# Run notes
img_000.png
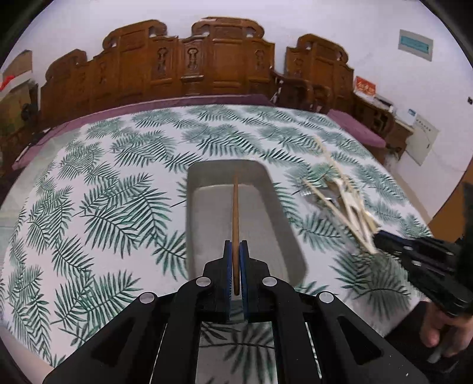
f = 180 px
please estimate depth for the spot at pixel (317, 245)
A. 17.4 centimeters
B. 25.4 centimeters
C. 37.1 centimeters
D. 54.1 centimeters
B

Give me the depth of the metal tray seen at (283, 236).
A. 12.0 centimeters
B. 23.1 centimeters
B

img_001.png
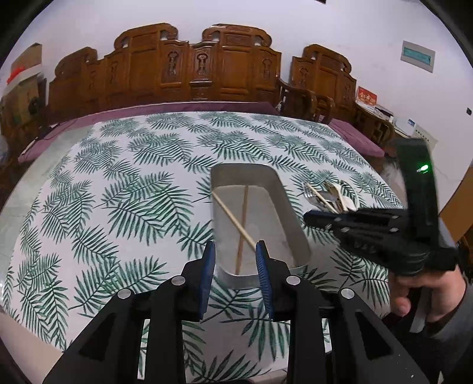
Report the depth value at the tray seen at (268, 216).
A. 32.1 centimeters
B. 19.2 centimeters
A

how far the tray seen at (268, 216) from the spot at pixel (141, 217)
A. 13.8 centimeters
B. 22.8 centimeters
B

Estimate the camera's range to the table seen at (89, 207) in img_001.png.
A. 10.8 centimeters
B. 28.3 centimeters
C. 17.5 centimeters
B

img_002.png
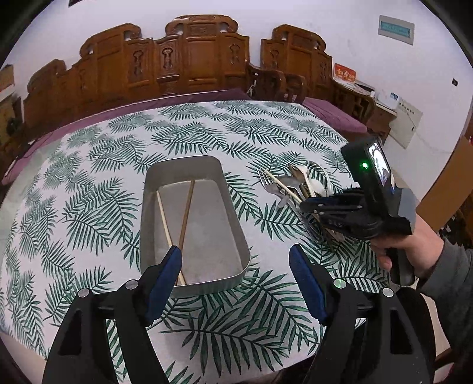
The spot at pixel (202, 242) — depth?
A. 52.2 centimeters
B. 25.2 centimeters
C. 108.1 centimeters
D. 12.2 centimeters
B

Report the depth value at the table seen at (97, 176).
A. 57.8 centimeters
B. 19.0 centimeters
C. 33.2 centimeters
C

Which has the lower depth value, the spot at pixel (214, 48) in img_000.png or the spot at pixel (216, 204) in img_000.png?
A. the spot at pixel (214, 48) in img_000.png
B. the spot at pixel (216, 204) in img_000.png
B

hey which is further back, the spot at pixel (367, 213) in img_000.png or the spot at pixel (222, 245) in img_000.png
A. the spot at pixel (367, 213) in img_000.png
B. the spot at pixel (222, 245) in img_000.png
A

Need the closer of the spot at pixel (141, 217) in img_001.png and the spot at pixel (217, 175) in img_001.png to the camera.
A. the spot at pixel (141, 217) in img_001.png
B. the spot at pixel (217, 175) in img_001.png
A

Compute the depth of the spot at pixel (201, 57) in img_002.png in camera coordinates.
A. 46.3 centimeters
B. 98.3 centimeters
B

